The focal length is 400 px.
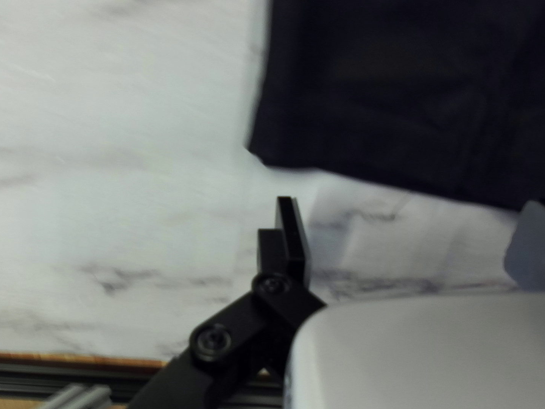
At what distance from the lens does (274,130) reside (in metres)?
0.195

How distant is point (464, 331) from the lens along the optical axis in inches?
2.96

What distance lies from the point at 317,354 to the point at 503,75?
189 millimetres

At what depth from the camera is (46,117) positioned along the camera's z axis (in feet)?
0.640

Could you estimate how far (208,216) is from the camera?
234 millimetres

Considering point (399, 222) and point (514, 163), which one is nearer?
point (514, 163)

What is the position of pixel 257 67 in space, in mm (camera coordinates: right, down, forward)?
(-7, -67, 196)

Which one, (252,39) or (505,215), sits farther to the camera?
(505,215)

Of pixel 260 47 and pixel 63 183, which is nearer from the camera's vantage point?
pixel 260 47

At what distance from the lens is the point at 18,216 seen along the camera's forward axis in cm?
21.9

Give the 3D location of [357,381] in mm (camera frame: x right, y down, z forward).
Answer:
(14, 29, 67)

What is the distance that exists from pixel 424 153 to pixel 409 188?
25 mm

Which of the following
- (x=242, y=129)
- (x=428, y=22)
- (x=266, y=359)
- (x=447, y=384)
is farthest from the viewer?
(x=242, y=129)

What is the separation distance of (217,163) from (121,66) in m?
0.069

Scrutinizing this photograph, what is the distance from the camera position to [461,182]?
0.226 meters

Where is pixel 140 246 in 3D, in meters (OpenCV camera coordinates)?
(-0.081, 0.026, 0.239)

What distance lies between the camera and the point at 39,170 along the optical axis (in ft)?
0.682

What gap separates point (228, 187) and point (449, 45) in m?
0.128

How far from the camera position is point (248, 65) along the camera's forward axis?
0.195m

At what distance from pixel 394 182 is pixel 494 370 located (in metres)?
0.163

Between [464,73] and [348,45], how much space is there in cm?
5.7

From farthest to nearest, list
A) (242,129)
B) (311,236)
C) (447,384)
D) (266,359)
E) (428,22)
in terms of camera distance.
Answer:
(311,236) → (242,129) → (428,22) → (266,359) → (447,384)

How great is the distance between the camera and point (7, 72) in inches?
7.20
